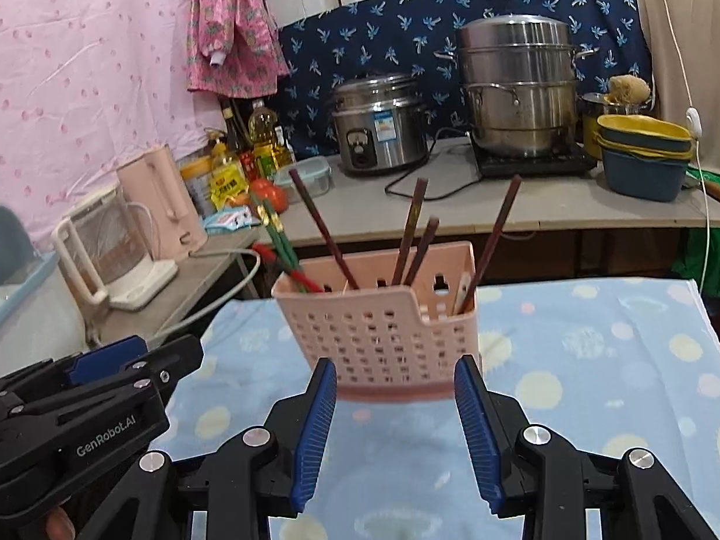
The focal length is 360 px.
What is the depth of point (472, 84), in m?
0.696
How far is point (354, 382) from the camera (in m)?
0.370
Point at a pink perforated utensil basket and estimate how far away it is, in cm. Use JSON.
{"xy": [394, 343], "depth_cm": 32.7}
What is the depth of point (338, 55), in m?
0.987
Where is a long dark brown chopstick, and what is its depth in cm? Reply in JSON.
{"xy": [336, 249], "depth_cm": 34.9}
